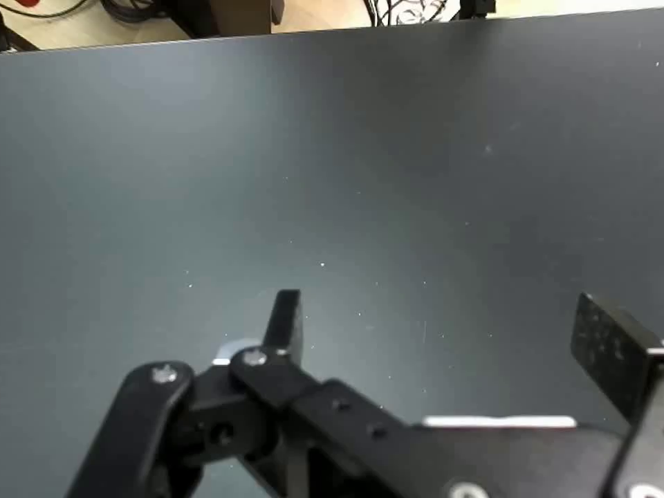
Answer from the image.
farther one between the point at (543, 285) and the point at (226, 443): the point at (543, 285)
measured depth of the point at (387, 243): 48 cm
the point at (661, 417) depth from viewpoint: 9 cm
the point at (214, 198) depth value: 46 cm
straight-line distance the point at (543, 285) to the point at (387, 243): 17 cm
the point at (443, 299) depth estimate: 49 cm
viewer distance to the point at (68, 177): 45 cm
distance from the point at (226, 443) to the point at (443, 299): 40 cm
